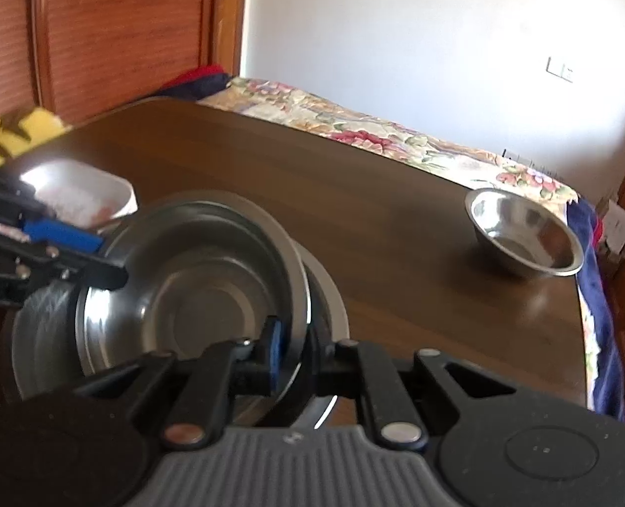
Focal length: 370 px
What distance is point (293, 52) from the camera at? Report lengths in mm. 2044 millimetres
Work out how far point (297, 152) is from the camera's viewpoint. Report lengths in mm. 449 millimetres
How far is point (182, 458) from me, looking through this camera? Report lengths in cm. 5.0 centimetres
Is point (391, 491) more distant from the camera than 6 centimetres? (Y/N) N
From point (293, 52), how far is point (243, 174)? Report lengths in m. 2.029 metres
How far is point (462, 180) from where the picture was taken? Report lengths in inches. 42.7 inches
